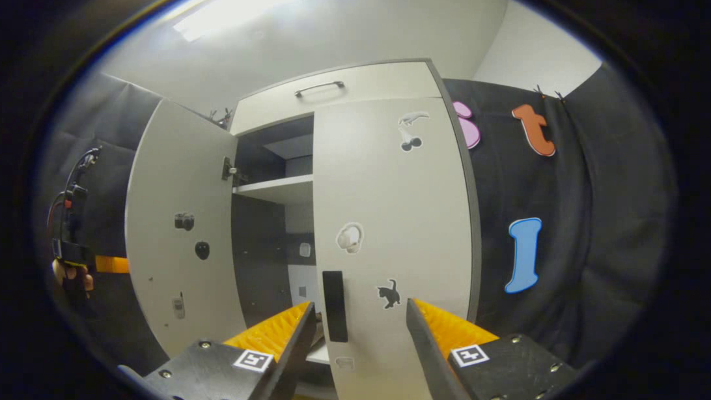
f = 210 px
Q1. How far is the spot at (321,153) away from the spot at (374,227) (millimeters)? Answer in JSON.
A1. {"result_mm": 165}

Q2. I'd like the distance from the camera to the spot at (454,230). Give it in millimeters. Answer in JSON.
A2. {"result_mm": 285}

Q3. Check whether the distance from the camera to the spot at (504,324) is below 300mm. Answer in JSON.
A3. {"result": false}

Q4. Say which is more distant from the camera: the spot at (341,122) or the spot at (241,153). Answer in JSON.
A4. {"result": "spot at (241,153)"}

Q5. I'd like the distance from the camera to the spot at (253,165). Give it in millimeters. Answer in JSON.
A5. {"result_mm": 508}

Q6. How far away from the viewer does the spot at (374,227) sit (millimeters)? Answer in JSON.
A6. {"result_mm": 301}

